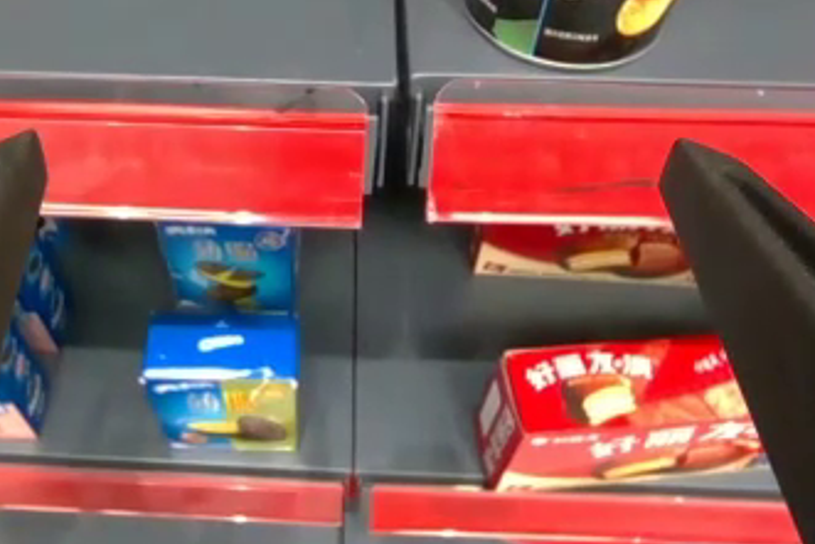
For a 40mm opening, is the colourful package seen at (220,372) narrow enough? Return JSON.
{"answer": false}
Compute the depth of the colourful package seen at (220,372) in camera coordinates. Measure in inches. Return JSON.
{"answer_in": 20}
